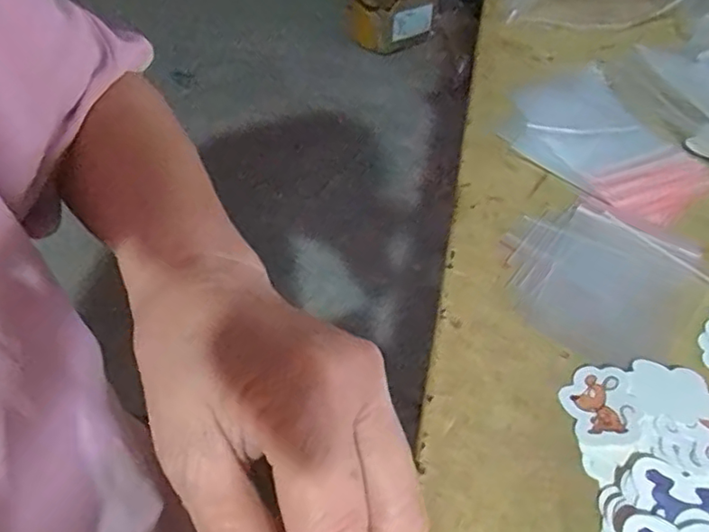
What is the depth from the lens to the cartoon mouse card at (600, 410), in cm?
27.5
